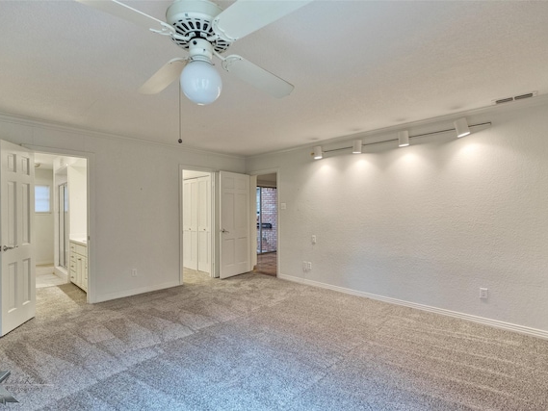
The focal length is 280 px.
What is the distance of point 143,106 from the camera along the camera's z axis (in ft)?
10.1

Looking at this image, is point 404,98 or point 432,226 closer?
point 404,98

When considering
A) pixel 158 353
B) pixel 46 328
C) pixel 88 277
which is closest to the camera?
pixel 158 353

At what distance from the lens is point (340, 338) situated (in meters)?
2.87

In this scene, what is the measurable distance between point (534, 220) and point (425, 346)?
1743 millimetres

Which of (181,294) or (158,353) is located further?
(181,294)

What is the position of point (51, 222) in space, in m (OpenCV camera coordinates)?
(-5.48, 0.43, 7.17)

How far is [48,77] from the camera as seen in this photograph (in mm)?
2419

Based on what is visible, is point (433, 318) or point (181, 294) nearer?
point (433, 318)

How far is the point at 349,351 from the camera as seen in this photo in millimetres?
2597

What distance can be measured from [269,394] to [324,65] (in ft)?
8.15

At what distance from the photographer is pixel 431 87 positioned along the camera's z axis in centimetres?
259

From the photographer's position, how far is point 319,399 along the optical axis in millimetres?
1963

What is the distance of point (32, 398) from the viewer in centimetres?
203

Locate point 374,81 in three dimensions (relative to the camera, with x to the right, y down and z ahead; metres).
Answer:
(0.88, -1.09, 2.46)

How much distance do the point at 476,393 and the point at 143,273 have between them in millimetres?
4368

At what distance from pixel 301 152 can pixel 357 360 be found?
350cm

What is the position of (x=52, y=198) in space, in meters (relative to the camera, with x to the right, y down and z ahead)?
(-5.49, -0.17, 7.21)

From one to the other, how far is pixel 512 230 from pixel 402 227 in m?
1.17

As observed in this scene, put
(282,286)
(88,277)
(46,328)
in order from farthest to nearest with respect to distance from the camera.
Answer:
(282,286) > (88,277) > (46,328)

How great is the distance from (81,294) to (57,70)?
355 centimetres

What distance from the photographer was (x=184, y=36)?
1.45 metres

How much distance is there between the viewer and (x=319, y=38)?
1.85 meters
